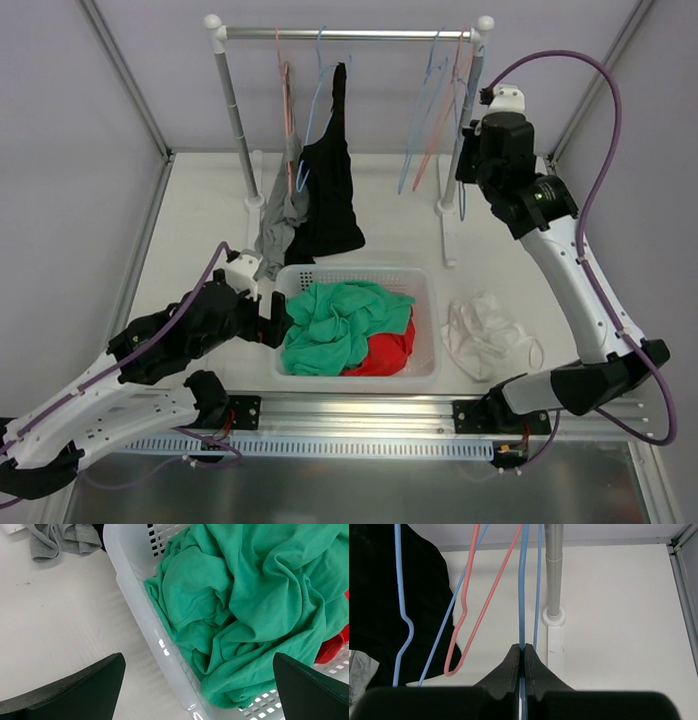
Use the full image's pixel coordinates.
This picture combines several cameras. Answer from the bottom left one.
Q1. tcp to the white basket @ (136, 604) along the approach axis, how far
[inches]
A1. 3 in

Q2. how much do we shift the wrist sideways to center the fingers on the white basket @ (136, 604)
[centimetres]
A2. left 6 cm

